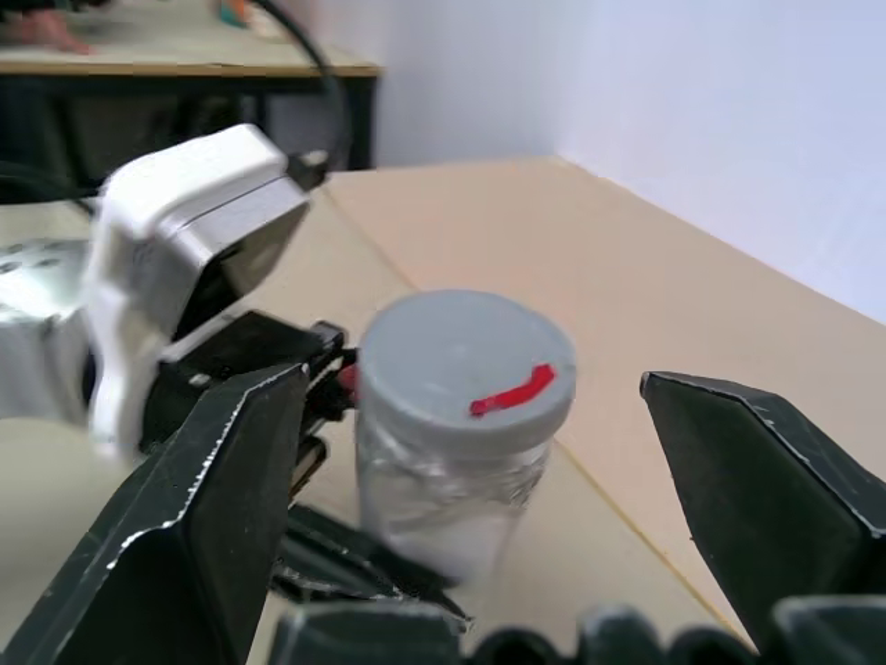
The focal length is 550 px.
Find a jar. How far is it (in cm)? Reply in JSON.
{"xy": [465, 384], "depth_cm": 11.7}
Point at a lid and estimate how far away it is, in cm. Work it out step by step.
Location: (440, 352)
Edge pixels: (360, 369), (575, 379)
Size in the image = √((575 − 360)² + (379 − 369)²) = 215 px
Real size ≈ 4.8 cm
Distance = focal length × real size ÷ size in the image = 550 × 4.8 ÷ 215 = 12.3 cm
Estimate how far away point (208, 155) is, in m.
0.130
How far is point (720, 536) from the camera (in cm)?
7.9
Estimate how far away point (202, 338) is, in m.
0.167
